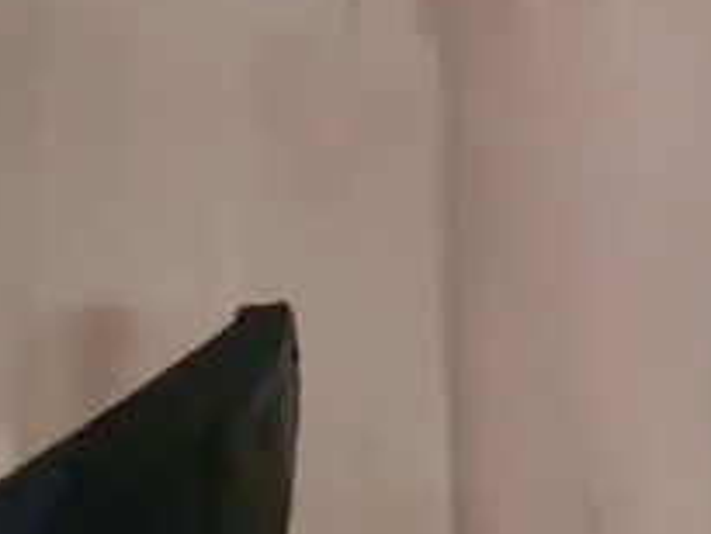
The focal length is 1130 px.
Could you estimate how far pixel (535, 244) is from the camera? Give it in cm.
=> 26.8 centimetres.
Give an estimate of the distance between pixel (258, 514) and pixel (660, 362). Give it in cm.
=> 19.3 centimetres.
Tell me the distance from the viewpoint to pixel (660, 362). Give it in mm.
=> 266 millimetres.
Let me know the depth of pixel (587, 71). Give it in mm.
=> 280 millimetres.
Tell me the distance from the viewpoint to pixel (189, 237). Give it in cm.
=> 25.9 centimetres.
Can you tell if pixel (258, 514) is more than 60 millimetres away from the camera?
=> Yep.
